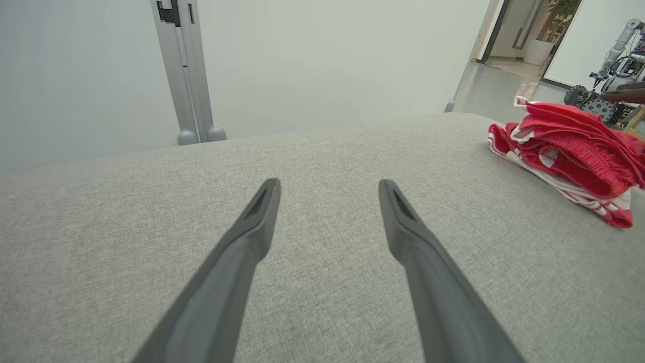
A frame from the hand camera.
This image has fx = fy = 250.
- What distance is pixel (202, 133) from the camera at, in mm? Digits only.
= 606
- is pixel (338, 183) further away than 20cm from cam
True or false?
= true
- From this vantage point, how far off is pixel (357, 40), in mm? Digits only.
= 670
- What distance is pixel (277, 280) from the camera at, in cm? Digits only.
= 15.8
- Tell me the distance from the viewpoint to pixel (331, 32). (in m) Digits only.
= 0.623
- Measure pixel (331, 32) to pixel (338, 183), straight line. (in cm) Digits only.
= 52.6
